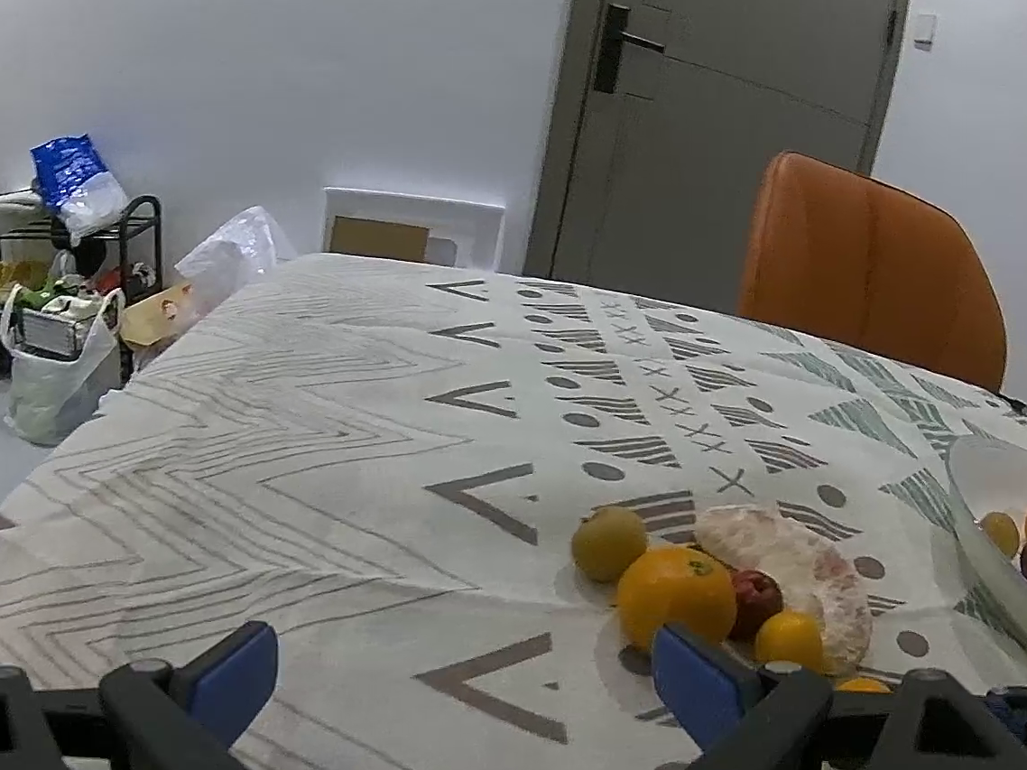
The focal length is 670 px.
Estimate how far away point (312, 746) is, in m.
0.160
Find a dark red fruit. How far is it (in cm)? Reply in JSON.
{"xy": [757, 595], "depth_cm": 21.2}
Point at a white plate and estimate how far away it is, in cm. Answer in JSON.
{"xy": [994, 481], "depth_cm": 30.7}
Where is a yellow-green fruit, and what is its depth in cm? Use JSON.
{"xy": [607, 542], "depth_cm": 22.8}
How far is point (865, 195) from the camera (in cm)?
73.2
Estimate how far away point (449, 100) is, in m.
1.463
